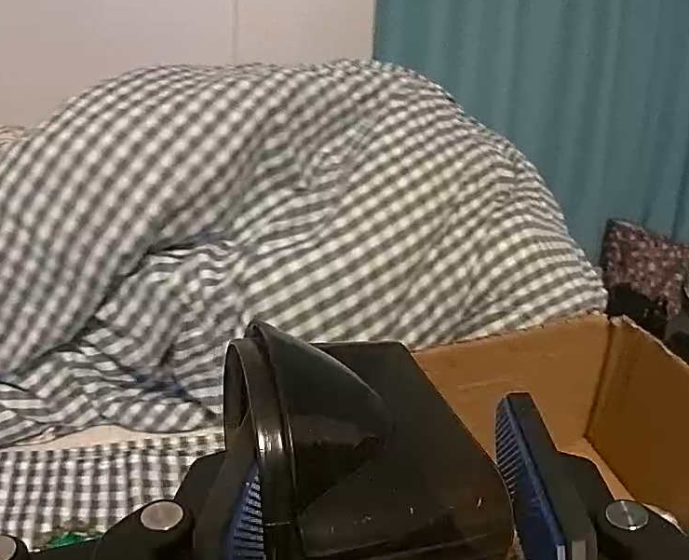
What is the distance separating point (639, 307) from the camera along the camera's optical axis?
1700 millimetres

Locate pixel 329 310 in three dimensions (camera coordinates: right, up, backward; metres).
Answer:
(-0.015, -0.029, -0.537)

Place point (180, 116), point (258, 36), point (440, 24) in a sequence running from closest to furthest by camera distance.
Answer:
point (180, 116)
point (258, 36)
point (440, 24)

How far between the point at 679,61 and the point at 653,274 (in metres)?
0.76

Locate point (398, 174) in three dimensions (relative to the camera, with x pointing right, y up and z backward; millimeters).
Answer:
(55, 110, -591)

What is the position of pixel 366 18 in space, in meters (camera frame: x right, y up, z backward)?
(0.045, 0.630, -1.287)

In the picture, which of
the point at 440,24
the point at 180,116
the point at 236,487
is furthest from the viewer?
the point at 440,24

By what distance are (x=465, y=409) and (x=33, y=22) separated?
1.24 m

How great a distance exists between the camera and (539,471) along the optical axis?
0.295 feet

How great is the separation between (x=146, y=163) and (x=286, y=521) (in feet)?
1.49

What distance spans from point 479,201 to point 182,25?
3.006 ft

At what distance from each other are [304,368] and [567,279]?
0.58 m

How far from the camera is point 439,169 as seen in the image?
60.8 centimetres

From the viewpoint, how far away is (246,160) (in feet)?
1.81

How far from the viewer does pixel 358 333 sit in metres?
0.55

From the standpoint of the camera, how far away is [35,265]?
1.569ft

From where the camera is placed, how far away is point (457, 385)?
453 mm

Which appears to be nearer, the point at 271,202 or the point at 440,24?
the point at 271,202

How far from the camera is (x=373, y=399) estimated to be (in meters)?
0.12

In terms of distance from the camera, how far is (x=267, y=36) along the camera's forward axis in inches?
49.33

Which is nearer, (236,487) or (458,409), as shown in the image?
(236,487)

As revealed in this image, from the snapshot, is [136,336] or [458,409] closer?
[458,409]

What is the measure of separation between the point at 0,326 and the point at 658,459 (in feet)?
2.02
